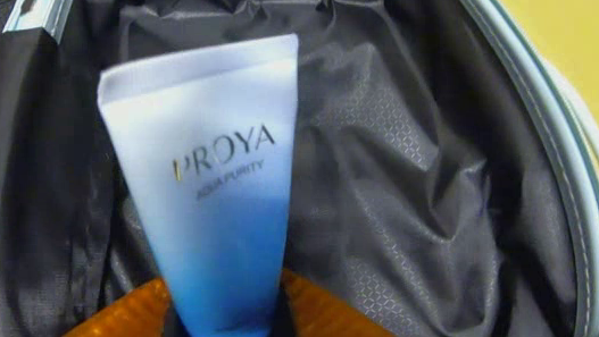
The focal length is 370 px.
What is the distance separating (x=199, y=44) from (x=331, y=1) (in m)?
0.091

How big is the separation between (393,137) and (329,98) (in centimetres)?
4.2

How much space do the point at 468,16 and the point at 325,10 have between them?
0.092 meters

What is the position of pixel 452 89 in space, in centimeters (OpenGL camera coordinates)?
(8.1, 4.3, -17.2)

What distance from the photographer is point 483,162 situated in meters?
0.166

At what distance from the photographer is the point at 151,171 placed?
0.207 feet

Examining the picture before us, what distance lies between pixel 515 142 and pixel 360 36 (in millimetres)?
113

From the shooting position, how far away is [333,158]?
0.588 feet

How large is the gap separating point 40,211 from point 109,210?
0.038 meters

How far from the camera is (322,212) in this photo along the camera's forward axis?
6.67 inches

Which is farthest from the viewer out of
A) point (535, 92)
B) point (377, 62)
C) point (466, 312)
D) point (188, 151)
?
point (377, 62)

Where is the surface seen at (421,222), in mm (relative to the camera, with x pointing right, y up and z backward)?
(61, -32, -173)

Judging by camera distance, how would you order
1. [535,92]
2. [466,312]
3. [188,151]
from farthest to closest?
1. [466,312]
2. [535,92]
3. [188,151]

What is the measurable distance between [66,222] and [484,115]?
0.625 ft

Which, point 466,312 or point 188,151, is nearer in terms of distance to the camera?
point 188,151

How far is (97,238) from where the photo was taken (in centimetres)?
13.4

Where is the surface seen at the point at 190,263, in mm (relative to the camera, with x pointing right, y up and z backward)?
(-25, -26, -80)

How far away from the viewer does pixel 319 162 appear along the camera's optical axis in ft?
0.582

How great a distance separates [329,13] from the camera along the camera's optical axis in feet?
0.668

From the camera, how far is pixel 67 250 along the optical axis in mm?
115

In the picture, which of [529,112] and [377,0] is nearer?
[529,112]

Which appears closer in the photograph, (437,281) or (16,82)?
(16,82)

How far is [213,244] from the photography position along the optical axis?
0.078 meters
